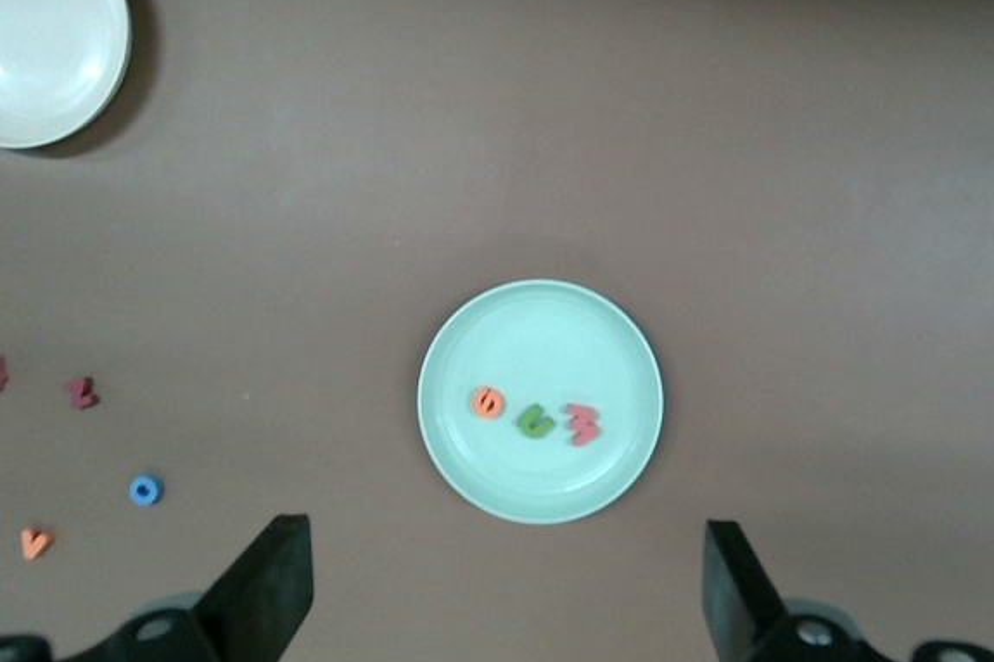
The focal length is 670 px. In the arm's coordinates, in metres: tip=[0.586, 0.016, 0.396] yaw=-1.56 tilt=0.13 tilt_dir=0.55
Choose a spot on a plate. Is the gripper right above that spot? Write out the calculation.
Plate: at (550, 344)
Going straight down, the gripper lands at: (571, 359)
Gap right in the picture ≈ -0.017 m
Gap up in the picture ≈ 0.012 m
Picture right, in the arm's axes = (cos(yaw), sin(yaw)) = (cos(-1.56), sin(-1.56)) = (0.011, -1.000)
Picture up, in the arm's axes = (-sin(yaw), cos(yaw)) = (1.000, 0.011)
Move = gap right · picture right + gap up · picture up = -0.017 · (0.011, -1.000) + 0.012 · (1.000, 0.011) = (0.012, 0.017) m
Goal = tip + move = (0.586, 0.016) + (0.012, 0.017) = (0.598, 0.033) m
Length of the move = √(0.012² + 0.017²) = 0.021 m
Lined up (within 0.02 m)? 0.021 ≥ 0.02, so no
